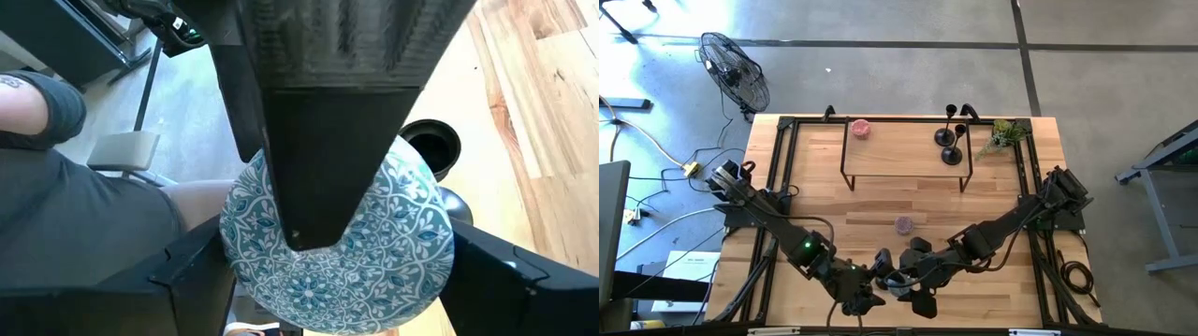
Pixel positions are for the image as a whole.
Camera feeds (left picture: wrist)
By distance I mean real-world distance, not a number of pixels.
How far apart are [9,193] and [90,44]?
2404 millimetres

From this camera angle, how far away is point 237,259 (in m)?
0.083

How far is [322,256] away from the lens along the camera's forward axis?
77mm

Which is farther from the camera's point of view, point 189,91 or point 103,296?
point 189,91

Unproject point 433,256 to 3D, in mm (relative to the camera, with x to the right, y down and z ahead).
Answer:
(31, 21, 72)

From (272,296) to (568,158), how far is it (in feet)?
1.033

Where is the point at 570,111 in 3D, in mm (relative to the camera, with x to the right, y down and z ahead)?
(253, -53, 286)

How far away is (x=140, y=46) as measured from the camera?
2461 mm

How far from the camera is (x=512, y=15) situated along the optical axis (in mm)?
343

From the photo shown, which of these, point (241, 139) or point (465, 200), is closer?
point (241, 139)

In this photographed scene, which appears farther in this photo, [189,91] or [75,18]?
[75,18]

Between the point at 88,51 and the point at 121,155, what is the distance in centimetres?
217.1

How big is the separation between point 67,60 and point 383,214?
3.026 metres

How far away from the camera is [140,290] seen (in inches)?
2.14

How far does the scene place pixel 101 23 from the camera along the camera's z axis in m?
2.334

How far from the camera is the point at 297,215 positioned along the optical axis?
66mm

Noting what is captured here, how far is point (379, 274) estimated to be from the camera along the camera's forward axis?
0.076m
